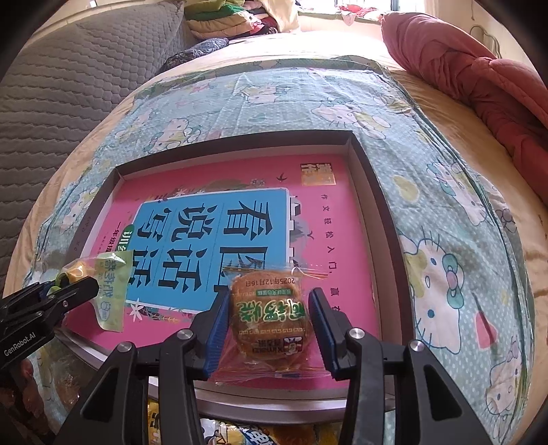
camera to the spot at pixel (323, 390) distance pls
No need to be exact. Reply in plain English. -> In this image, the depth of the spot at pixel (323, 390) is roughly 0.10 meters.
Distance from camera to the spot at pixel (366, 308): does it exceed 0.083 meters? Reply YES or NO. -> YES
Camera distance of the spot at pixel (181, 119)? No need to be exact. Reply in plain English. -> The depth of the spot at pixel (181, 119) is 0.31 meters.
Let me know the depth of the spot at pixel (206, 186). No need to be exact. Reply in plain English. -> The scene depth at the spot at pixel (206, 186) is 0.20 meters.
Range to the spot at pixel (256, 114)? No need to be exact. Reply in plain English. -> The range from the camera to the spot at pixel (256, 114) is 0.27 meters.
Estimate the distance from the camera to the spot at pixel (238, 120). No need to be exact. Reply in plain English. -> The scene depth at the spot at pixel (238, 120) is 0.27 meters.
